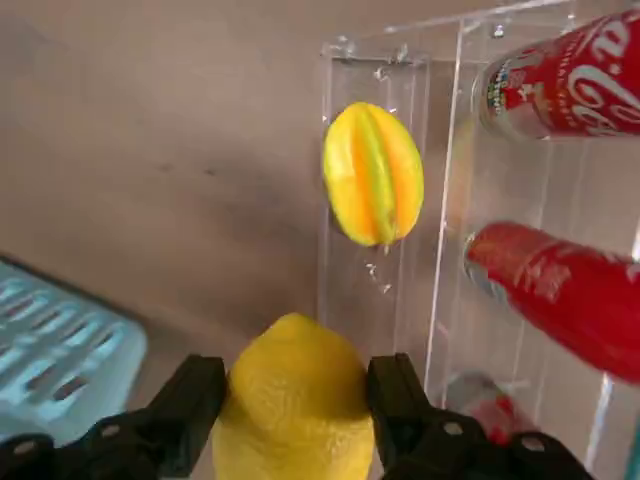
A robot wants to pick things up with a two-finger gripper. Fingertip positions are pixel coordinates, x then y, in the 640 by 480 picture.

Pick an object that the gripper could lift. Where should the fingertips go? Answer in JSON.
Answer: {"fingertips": [[312, 193], [429, 158]]}

